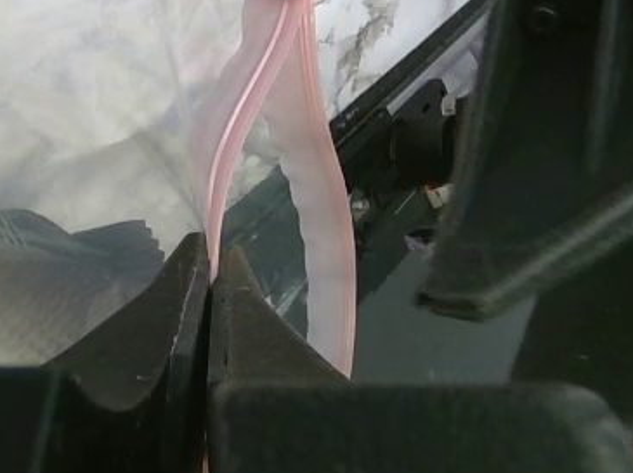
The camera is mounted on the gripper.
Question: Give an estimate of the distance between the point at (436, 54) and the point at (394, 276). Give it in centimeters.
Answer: 24

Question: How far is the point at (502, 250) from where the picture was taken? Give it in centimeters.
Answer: 12

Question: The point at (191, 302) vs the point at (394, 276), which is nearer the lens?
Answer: point at (191, 302)

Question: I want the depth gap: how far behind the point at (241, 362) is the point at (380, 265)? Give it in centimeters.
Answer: 55

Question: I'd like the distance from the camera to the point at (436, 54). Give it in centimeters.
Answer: 71

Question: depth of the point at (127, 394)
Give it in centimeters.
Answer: 7

